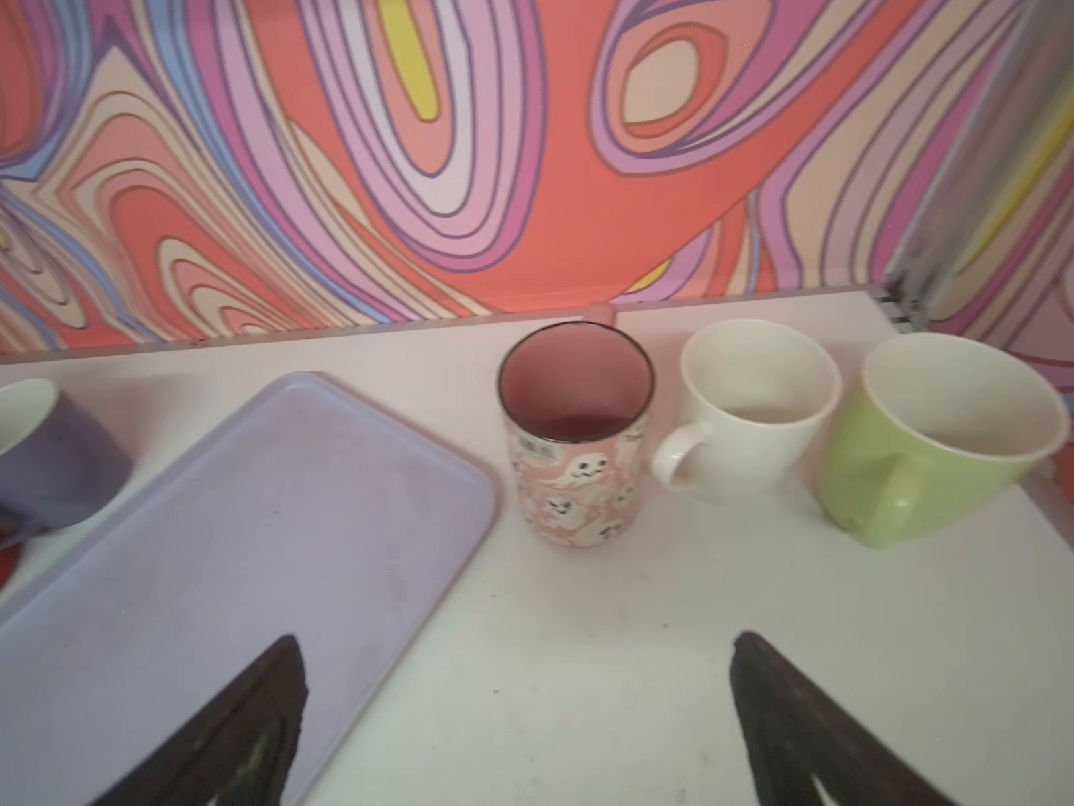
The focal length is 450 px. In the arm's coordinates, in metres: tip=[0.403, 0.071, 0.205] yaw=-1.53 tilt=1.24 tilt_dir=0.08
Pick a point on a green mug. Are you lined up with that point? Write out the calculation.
Green mug: pixel (949, 421)
Where the gripper would land if lowered vertically: (551, 780)
Error right in the image ≈ 0.245 m
Error up in the image ≈ 0.140 m
Image right, in the arm's axes = (cos(yaw), sin(yaw)) = (cos(-1.53), sin(-1.53)) = (0.041, -0.999)
Image up, in the arm's axes = (-sin(yaw), cos(yaw)) = (0.999, 0.041)
Move = error right · image right + error up · image up = 0.245 · (0.041, -0.999) + 0.140 · (0.999, 0.041) = (0.150, -0.239) m
New position = tip + move = (0.403, 0.071) + (0.150, -0.239) = (0.553, -0.168) m
Distance to move = √(0.150² + (-0.239)²) = 0.282 m
Lined up (within 0.02 m)? 0.282 ≥ 0.02, so no
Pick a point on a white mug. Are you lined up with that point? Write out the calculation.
White mug: pixel (761, 376)
Where the gripper would land if lowered vertically: (551, 780)
Error right in the image ≈ 0.157 m
Error up in the image ≈ 0.186 m
Image right, in the arm's axes = (cos(yaw), sin(yaw)) = (cos(-1.53), sin(-1.53)) = (0.041, -0.999)
Image up, in the arm's axes = (-sin(yaw), cos(yaw)) = (0.999, 0.041)
Move = error right · image right + error up · image up = 0.157 · (0.041, -0.999) + 0.186 · (0.999, 0.041) = (0.192, -0.149) m
New position = tip + move = (0.403, 0.071) + (0.192, -0.149) = (0.595, -0.078) m
Distance to move = √(0.192² + (-0.149)²) = 0.243 m
Lined up (within 0.02 m)? 0.243 ≥ 0.02, so no
